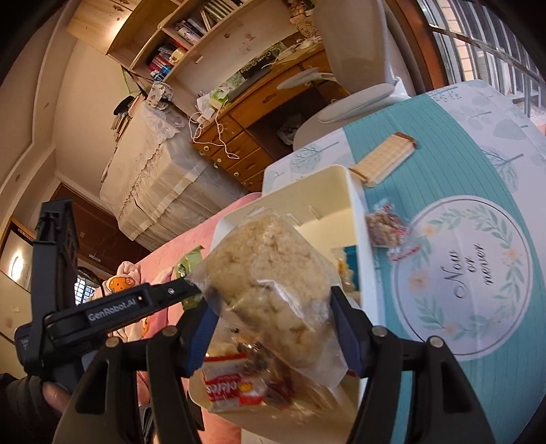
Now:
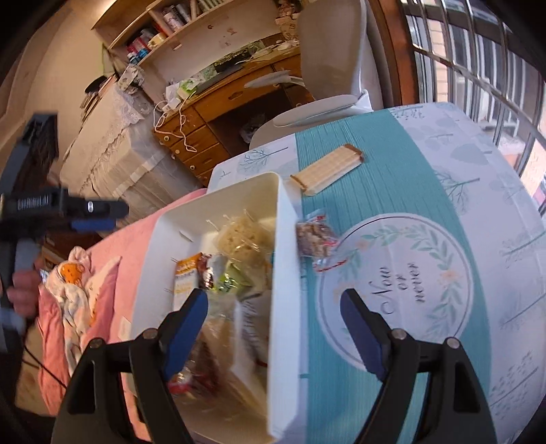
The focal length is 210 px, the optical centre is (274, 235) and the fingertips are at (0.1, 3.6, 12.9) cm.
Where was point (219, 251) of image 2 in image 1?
[286, 252]
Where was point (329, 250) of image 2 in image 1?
[401, 239]
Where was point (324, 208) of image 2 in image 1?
[388, 197]
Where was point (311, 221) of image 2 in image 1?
[379, 211]
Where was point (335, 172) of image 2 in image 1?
[392, 161]
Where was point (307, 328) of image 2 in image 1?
[384, 319]
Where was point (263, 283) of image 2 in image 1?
[337, 278]
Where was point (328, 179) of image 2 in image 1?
[387, 168]
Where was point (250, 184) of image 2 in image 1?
[314, 179]
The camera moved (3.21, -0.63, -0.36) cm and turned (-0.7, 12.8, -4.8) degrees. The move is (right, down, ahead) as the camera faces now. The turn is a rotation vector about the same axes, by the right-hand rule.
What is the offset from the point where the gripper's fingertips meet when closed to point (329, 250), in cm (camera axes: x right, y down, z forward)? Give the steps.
In image 1: (401, 239)
Lens distortion: too large to triangulate
Depth by eye ≈ 25.2 cm
Right of the camera ≈ 6.8 cm
Down from the camera ≈ 1.9 cm
Offset = (right, down, depth) - fingertips = (6.8, 1.9, 25.2) - (0.1, 3.6, 12.9) = (6.7, -1.7, 12.3) cm
If I closed now, would that point be between the fingertips? no
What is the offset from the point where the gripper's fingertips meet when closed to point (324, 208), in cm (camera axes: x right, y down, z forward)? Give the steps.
In image 1: (388, 197)
Lens distortion: too large to triangulate
Depth by eye ≈ 31.0 cm
Right of the camera ≈ 7.6 cm
Down from the camera ≈ -4.1 cm
Offset = (right, down, depth) - fingertips = (7.6, -4.1, 31.0) - (0.1, 3.6, 12.9) = (7.5, -7.7, 18.1) cm
If I closed now, would that point be between the fingertips? no
